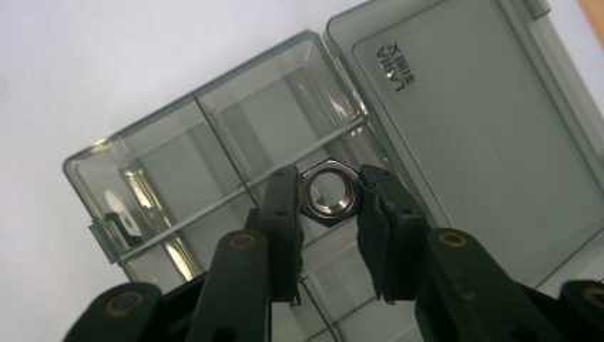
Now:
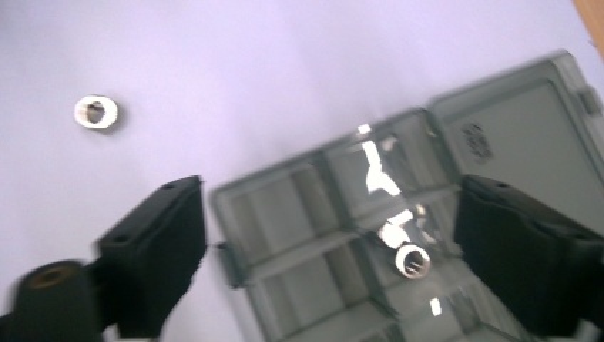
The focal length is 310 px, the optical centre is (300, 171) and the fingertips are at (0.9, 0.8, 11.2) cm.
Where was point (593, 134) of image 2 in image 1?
[540, 44]
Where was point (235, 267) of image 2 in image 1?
[108, 241]
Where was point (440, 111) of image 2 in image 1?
[340, 34]
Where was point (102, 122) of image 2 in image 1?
out of view
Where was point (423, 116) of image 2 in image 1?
[318, 41]
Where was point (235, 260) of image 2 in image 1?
[106, 233]
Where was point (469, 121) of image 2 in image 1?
[384, 41]
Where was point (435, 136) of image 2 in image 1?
[337, 64]
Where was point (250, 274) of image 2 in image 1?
[125, 248]
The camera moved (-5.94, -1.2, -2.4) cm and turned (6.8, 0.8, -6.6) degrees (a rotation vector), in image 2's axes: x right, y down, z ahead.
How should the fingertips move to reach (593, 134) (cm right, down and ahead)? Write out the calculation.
In image 1: (540, 44)
Lens distortion: small
Corrected for the turn = (540, 44) rotated by (-6.8, -0.8, 6.6) degrees = (535, 113)
Disparity in x = 535 - 593 = -58 px
Pixels from centre = 535 - 300 = 235 px
Depth = (focal length * move right - pixels from centre * move ahead) / disparity = (310 * (-5.94) - 235 * (-2.4)) / (-58) = (-1841.4 - (-564)) / (-58) = -1277.4 / (-58) = 22.0 cm
Right of the camera ~ 21.0 cm
Down from the camera ~ -2.7 cm
Offset = (right, down, depth) - fingertips = (21.0, -2.7, 22.0) - (0.9, 0.8, 11.2) = (20.1, -3.5, 10.8) cm
Between the fingers? no
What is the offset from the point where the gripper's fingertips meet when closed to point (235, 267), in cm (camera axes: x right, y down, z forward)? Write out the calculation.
In image 1: (108, 241)
Lens distortion: small
Corrected for the turn = (108, 241) rotated by (-6.8, -0.8, 6.6) degrees = (87, 258)
Disparity in x = 87 - 235 = -148 px
Pixels from centre = 87 - 300 = -213 px
Depth = (focal length * move right - pixels from centre * move ahead) / disparity = (310 * (-5.94) - (-213) * (-2.4)) / (-148) = (-1841.4 - 511.2) / (-148) = -2352.6 / (-148) = 15.9 cm
Right of the camera = (x - centre x) * depth / focal length = (235 - 300) * 15.9 / 310 = -3.3 cm
Down from the camera = (y - centre y) * depth / focal length = (267 - 171) * 15.9 / 310 = 4.9 cm
Offset = (right, down, depth) - fingertips = (-3.3, 4.9, 15.9) - (0.9, 0.8, 11.2) = (-4.2, 4.1, 4.7) cm
Between the fingers? no
